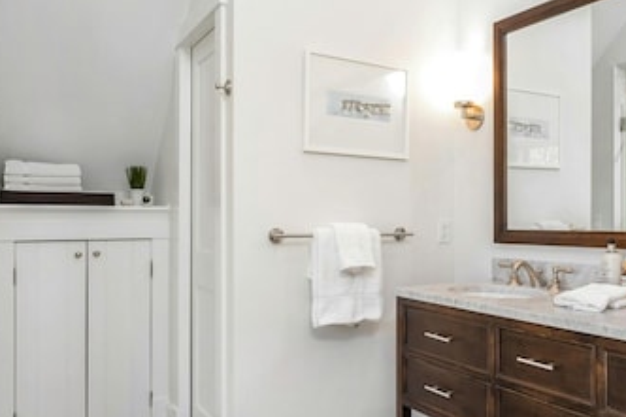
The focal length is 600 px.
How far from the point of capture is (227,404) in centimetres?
242

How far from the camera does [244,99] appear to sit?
241cm

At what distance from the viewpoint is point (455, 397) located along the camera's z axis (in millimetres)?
2019

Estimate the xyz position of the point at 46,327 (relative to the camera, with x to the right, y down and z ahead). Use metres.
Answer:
(-1.27, 0.59, 3.16)

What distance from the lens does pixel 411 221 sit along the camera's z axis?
9.05 feet

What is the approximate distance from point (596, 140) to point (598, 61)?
0.30 meters

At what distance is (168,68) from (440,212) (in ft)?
5.22

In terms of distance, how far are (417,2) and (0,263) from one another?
2.30 meters

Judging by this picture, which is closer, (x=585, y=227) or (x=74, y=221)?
(x=585, y=227)

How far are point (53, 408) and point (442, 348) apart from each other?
2060 millimetres

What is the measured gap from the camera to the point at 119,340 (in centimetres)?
330

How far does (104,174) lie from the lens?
3649mm

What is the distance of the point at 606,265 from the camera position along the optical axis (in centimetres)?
199

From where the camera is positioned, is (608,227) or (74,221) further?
(74,221)

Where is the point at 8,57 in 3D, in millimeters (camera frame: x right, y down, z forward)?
(-1362, -683, 3046)

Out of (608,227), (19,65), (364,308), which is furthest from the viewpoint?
(19,65)

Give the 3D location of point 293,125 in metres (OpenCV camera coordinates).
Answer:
(-0.07, -0.33, 2.49)

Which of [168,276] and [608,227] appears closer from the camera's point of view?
[608,227]

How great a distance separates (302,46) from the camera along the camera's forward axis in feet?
8.26

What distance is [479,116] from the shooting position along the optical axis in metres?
2.71

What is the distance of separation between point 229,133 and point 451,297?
108 centimetres

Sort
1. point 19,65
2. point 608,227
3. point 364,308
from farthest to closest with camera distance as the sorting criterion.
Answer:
point 19,65, point 364,308, point 608,227

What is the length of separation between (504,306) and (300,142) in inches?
43.4
